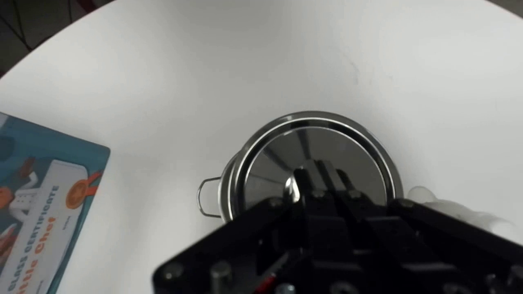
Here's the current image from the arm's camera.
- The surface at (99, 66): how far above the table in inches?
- 0.0 inches
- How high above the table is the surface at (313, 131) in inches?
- 5.2 inches
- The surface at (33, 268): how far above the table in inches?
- 2.0 inches
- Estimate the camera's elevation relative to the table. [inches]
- 12.8 inches
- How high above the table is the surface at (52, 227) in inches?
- 2.0 inches
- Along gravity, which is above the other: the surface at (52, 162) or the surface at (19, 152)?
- the surface at (19, 152)
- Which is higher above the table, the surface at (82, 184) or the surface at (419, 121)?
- the surface at (82, 184)
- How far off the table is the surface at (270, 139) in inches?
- 5.2 inches
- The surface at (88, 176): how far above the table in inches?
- 1.1 inches
